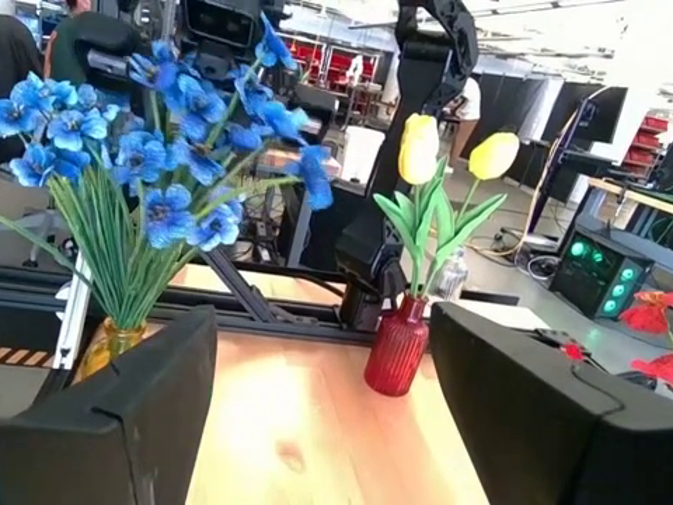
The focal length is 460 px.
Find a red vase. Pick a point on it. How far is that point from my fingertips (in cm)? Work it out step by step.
Where the fingertips would meet: pixel (316, 327), depth: about 10.9 cm
Red vase: pixel (401, 338), depth: about 53.1 cm
Forward = object depth - fingertip depth = 53.1 - 10.9 = 42.2 cm
Right of the fingertips: about 14.0 cm
Down from the fingertips: about 8.5 cm
Straight-line distance = sqrt(forward^2 + right^2 + down^2) = sqrt(42.2^2 + 14.0^2 + 8.5^2) = 45.3 cm
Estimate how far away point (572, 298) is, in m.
3.300
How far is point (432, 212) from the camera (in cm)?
44.7
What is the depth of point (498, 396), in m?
0.078
